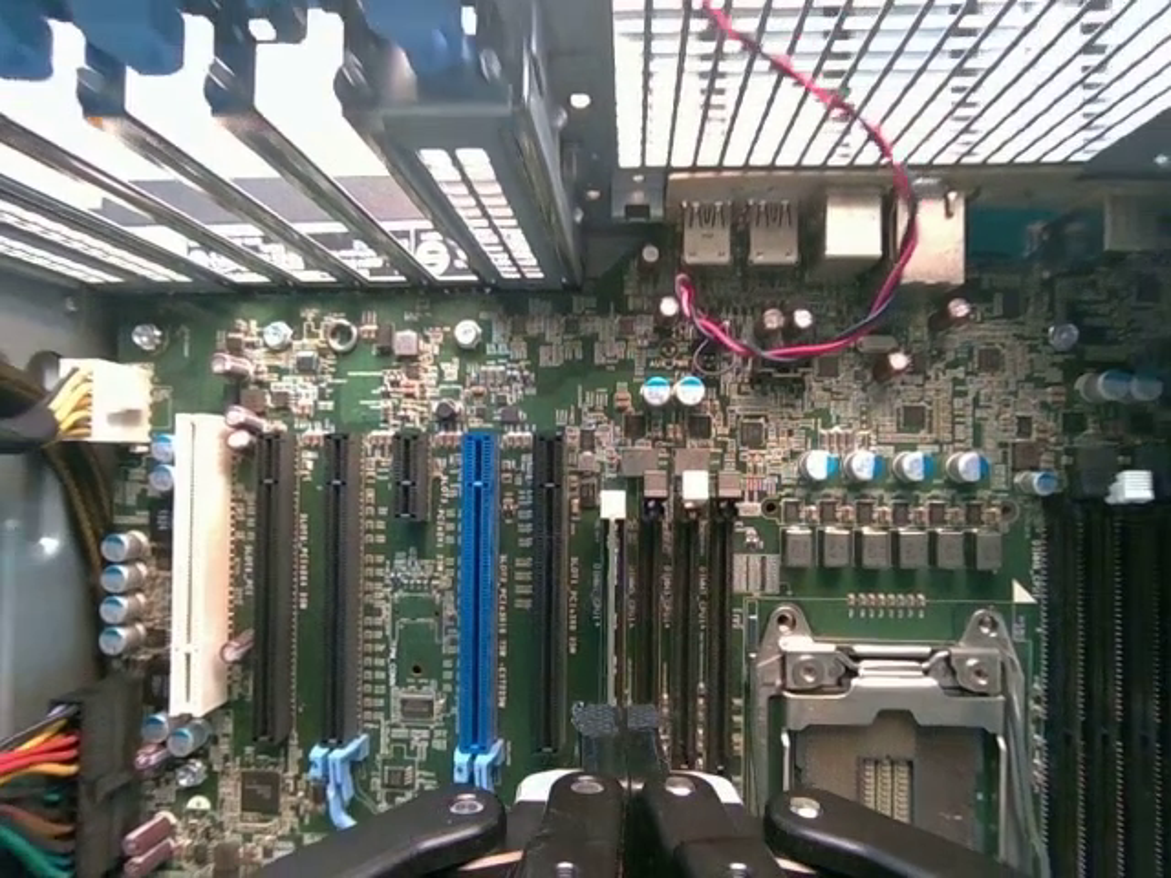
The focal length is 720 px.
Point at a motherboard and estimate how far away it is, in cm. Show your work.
Pixel: (505, 513)
Endpoints: (160, 566), (1044, 548)
Span in pixels = √((1044 - 160)² + (566 - 548)²) = 884 px
Physical span ≈ 26.0 cm
Depth = focal length × physical span / span in pixels = 720 × 26.0 / 884 = 21.2 cm
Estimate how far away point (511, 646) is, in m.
0.21
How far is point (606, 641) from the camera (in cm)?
20.4
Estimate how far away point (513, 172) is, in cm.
12.7
